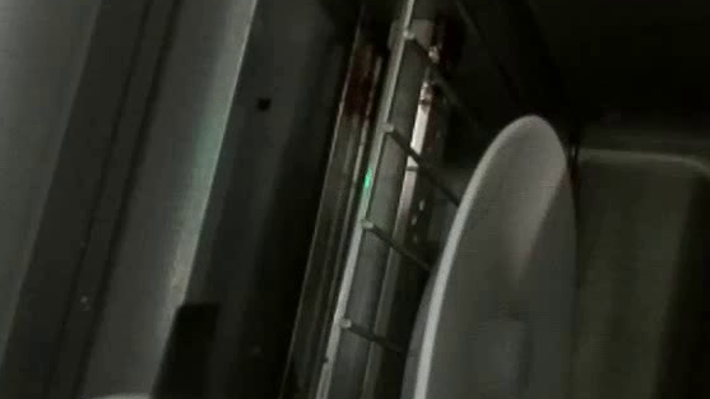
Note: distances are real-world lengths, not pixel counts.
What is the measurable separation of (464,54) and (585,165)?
3.86 inches

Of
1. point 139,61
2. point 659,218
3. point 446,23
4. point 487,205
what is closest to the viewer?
point 139,61

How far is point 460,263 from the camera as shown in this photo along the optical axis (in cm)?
24.7

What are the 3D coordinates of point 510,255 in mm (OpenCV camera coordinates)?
(50, 18, 303)

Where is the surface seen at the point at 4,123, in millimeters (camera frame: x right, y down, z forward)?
(-83, -18, 216)

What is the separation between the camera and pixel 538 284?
322 millimetres

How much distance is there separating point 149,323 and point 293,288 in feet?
0.314

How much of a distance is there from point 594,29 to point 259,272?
0.450 ft

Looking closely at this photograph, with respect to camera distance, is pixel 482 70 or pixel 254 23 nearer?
pixel 254 23

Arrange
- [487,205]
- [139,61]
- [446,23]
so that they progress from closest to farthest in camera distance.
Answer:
[139,61] < [487,205] < [446,23]

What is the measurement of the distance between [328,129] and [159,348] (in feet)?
0.425

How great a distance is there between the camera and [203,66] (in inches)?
9.34

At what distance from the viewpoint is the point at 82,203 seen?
0.695 feet

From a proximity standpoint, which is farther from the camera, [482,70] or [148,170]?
[482,70]

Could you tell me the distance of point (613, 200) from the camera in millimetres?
404

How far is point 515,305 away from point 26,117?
0.550 ft

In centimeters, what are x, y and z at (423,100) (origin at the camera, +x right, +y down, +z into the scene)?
(2.3, -3.4, 32.3)

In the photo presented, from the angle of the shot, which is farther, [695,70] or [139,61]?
[695,70]

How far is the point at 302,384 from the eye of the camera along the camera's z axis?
0.309 m

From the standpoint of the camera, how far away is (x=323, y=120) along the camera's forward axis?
0.327 metres

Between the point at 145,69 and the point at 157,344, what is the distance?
0.068 metres

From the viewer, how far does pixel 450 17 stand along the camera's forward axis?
323 mm

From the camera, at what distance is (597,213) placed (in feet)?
1.328
